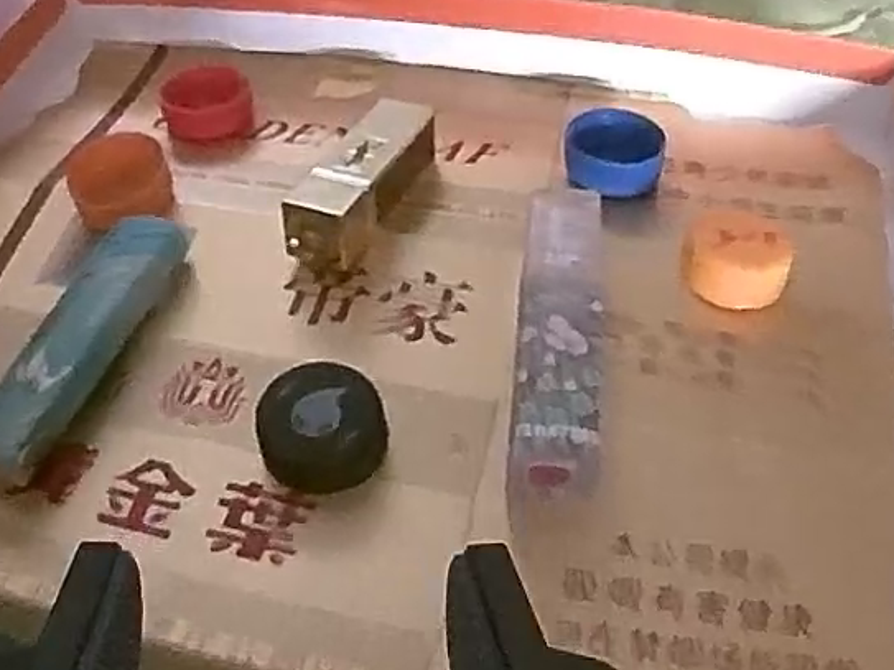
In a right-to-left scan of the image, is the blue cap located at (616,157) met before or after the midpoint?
Before

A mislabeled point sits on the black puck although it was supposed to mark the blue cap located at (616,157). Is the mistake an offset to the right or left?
Left

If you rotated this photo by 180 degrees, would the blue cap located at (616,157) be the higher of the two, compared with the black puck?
No

